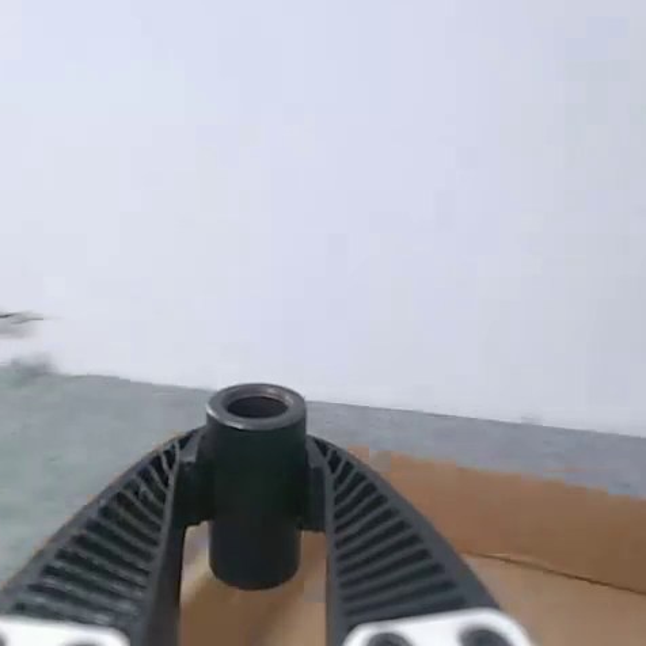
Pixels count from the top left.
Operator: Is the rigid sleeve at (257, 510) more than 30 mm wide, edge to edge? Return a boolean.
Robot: False
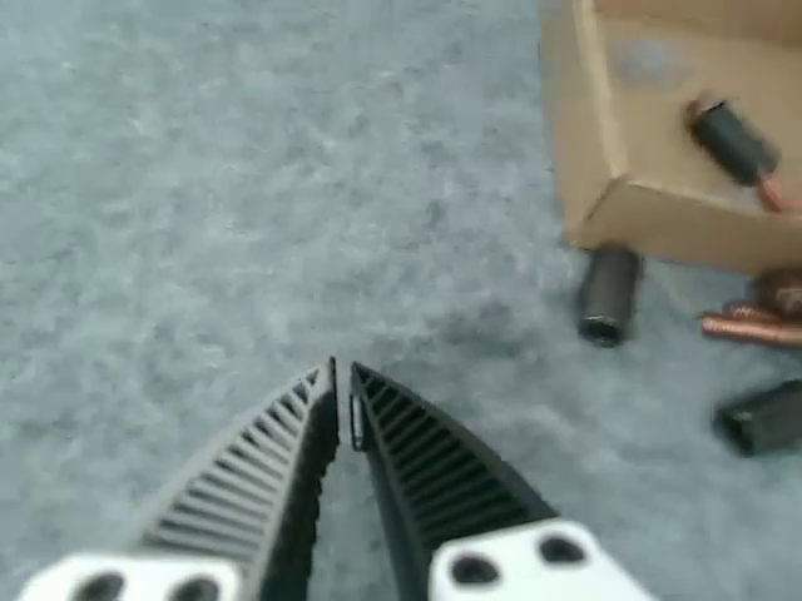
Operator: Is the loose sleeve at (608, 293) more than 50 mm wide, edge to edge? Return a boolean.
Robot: False
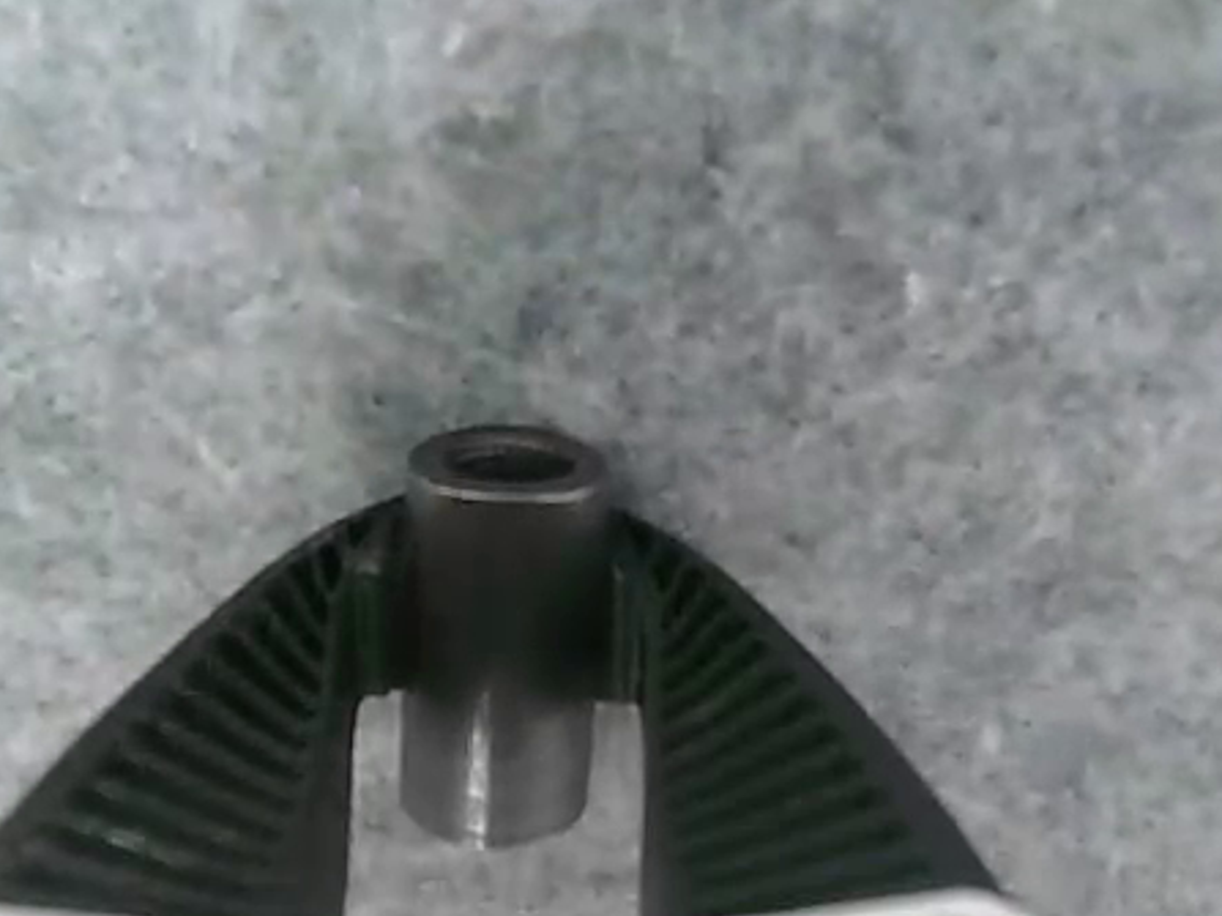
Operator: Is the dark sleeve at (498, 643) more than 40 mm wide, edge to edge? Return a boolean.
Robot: False
